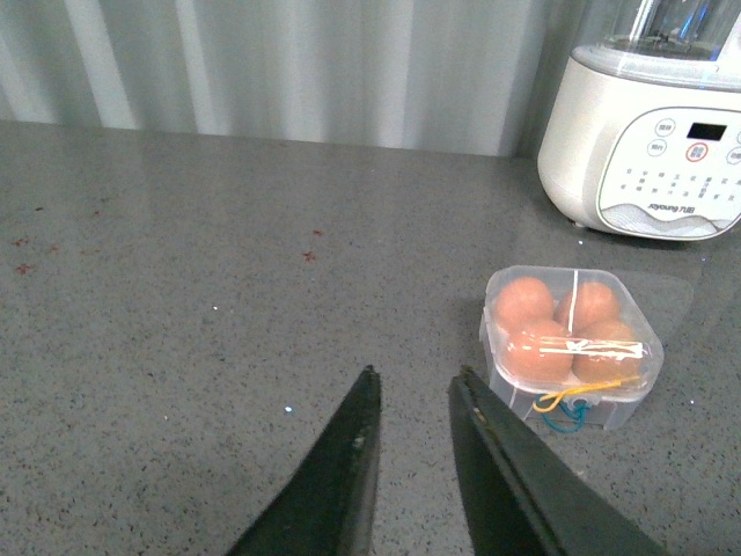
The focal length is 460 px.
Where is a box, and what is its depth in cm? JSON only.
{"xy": [567, 330], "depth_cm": 29.0}
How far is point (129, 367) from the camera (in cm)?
31.7
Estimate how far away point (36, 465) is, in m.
0.254
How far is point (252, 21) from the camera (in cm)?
63.7
